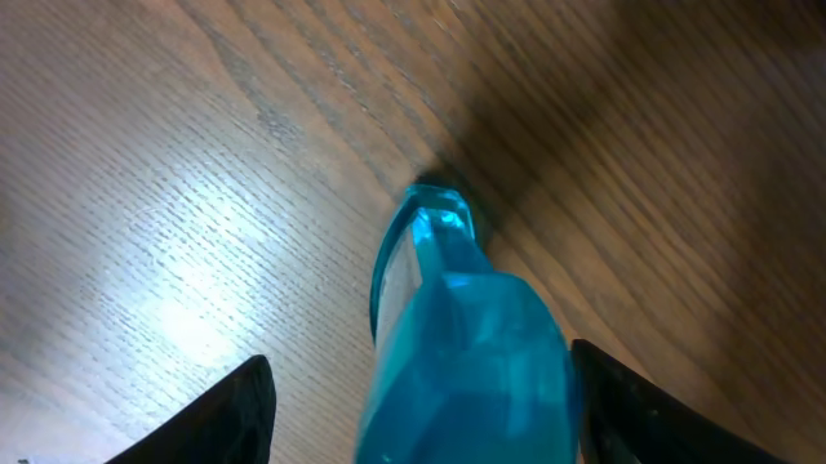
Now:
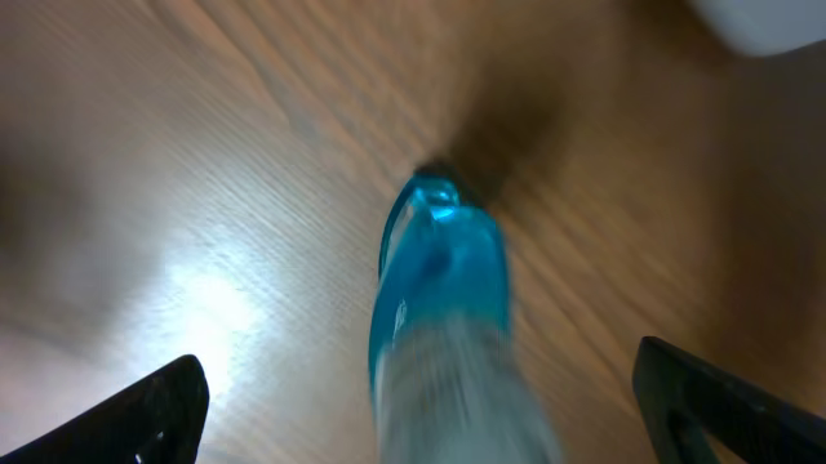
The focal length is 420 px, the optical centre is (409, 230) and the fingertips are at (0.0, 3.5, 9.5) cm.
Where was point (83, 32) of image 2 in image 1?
out of view
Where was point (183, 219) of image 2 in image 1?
[129, 233]
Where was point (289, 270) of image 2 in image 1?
[261, 294]
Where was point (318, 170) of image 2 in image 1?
[295, 175]
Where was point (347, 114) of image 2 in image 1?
[332, 103]
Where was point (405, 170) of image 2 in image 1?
[406, 175]
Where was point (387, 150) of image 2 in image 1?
[382, 148]
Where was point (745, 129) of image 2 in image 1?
out of view
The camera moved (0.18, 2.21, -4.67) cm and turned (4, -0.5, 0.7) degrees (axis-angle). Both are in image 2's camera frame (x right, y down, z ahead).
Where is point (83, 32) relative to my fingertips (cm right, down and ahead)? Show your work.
Same point in image 1: out of view, so can't triangulate
Depth ≈ 21.1 cm
Right of the camera ≈ -16.6 cm
Down from the camera ≈ -10.1 cm
Offset = (right, down, depth) - fingertips = (-16.6, -10.1, 21.1) - (0.0, 3.5, 9.5) = (-16.6, -13.6, 11.6) cm
Would the fingertips close on that exact spot? no
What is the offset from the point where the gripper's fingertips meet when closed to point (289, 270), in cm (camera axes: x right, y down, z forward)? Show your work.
Same point in image 1: (261, 294)
Lens distortion: small
With the camera's turn undone = (261, 294) rotated by (-4, 0.5, -0.7) degrees = (264, 326)
Disparity in y = 326 - 270 = 56 px
Pixels from centre = 326 - 230 = 96 px
Depth = (focal length × move down - pixels from centre × move ahead) / disparity = (420 × 2.21 - 96 × (-4.67)) / 56 = (928.2 - (-448.32)) / 56 = 1376.52 / 56 = 24.6 cm
Right of the camera = (x - centre x) × depth / focal length = (289 - 409) × 24.6 / 420 = -7.0 cm
Down from the camera = (y - centre y) × depth / focal length = (270 - 230) × 24.6 / 420 = 2.3 cm
Offset = (right, down, depth) - fingertips = (-7.0, 2.3, 24.6) - (0.0, 3.5, 9.5) = (-7.0, -1.2, 15.1) cm
Would the fingertips close on that exact spot? no
